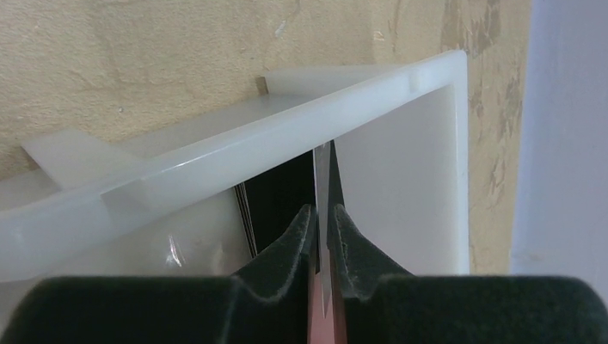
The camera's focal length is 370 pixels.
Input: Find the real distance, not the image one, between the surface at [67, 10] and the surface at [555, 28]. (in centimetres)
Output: 44.0 cm
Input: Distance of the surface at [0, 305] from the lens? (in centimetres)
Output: 12.3 cm
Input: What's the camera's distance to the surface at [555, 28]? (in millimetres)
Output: 378 mm
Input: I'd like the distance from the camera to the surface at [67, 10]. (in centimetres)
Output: 12.0 cm
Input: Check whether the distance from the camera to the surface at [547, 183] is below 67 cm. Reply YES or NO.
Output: YES
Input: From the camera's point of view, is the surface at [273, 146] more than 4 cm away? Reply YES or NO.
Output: YES
